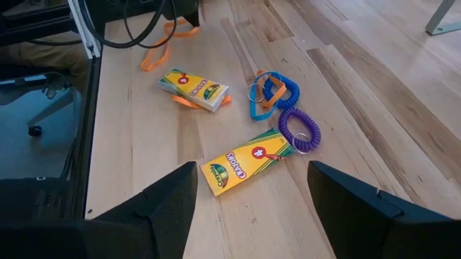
<question>Horizontal direction for moving the yellow crayon box at (233, 167) to the purple coil? (left/right)</question>
<answer>right</answer>
<question>Can you confirm whether the yellow crayon box at (233, 167) is wider than 2 centimeters? Write 1 for yes and 0 for no.</question>
<answer>1</answer>
